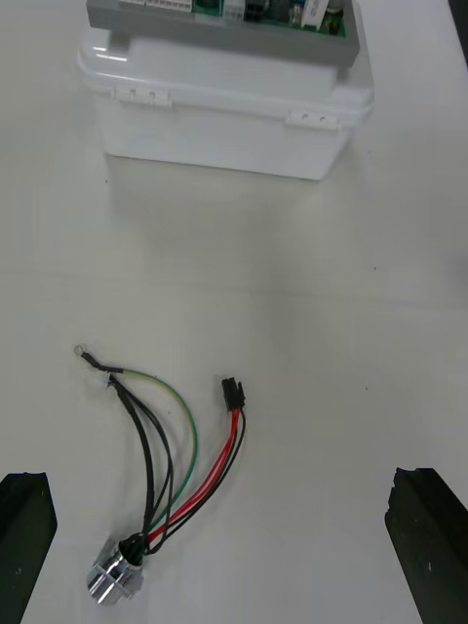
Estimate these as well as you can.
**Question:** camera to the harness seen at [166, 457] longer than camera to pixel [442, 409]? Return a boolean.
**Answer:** false

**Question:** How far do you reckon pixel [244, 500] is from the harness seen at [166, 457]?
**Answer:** 6.7 cm

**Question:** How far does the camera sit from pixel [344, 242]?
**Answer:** 38.7 cm

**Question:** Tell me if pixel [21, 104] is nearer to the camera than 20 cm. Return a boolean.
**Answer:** false

